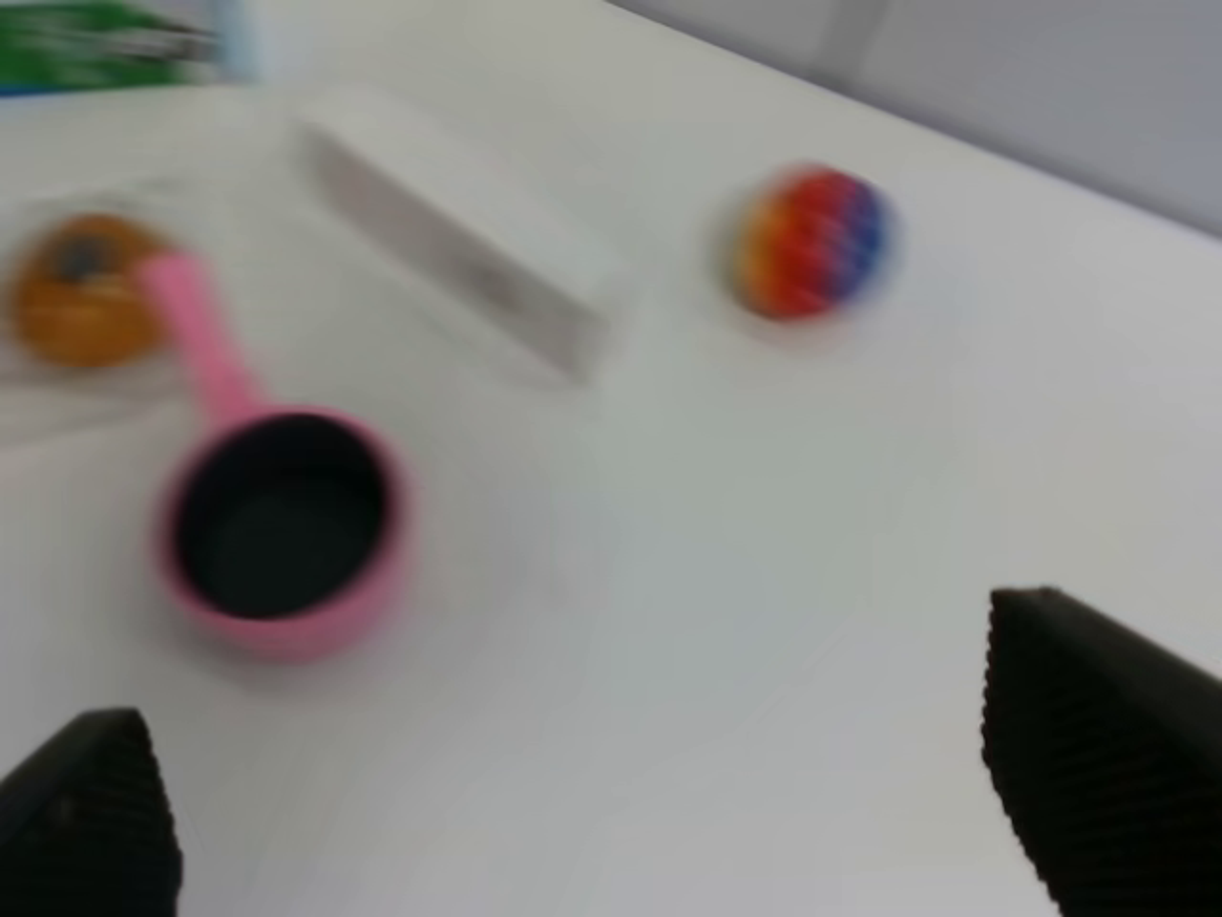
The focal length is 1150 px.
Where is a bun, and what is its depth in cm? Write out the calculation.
Position in the image: (75, 287)
Endpoints: (87, 216), (87, 367)
Apparent size = 367 - 216 = 151 px
True size ≈ 6.2 cm
Distance from the camera = focal length · true size / apparent size = 1150 · 6.2 / 151 = 47.2 cm
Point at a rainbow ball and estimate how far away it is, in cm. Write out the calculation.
Position in the image: (812, 237)
Endpoints: (784, 319), (833, 170)
Apparent size = √((833 - 784)² + (319 - 170)²) = 157 px
True size ≈ 6.4 cm
Distance from the camera = focal length · true size / apparent size = 1150 · 6.4 / 157 = 46.9 cm
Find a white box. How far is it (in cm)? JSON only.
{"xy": [459, 251], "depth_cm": 45.9}
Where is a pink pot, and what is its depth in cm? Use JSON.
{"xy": [283, 528], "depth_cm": 43.1}
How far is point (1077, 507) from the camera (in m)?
0.479
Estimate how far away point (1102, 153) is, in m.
0.560
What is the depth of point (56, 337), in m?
0.440
